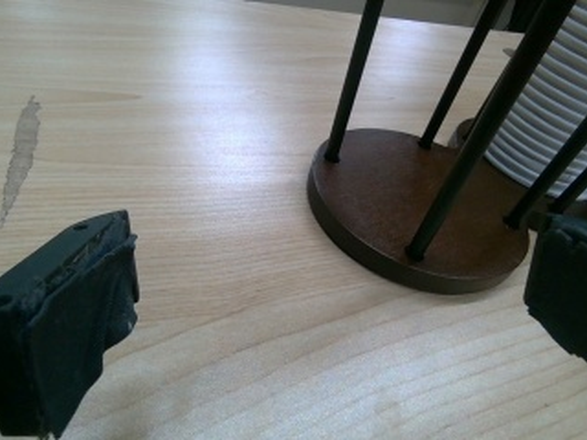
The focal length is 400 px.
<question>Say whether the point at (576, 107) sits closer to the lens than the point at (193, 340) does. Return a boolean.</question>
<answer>False</answer>
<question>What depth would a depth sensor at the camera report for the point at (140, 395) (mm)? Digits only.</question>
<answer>111</answer>
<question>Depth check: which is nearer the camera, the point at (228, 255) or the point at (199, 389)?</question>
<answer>point at (199, 389)</answer>
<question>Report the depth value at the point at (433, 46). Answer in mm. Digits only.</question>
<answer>412</answer>
